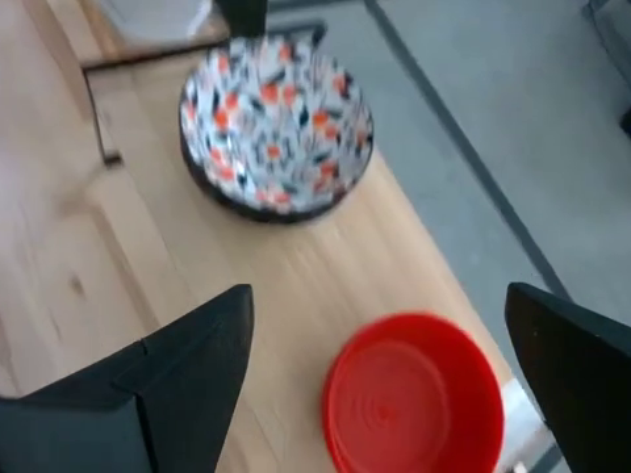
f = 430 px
> Report the depth difference of the surface at [583, 87] with respect to the surface at [468, 178]. Report lengths in cm. Answer in JSON.
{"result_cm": 45}
> Report the depth difference of the surface at [580, 201] with respect to the surface at [209, 339]. Report lengths in cm. Answer in JSON.
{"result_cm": 183}
> Report the depth difference of the surface at [467, 90] with respect to the red mini bowl near [413, 393]. Report lengths in cm. Answer in JSON.
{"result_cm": 165}
> Report the depth difference of the surface at [414, 158] with respect to the surface at [496, 432]. Report lengths in cm. Answer in JSON.
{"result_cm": 145}
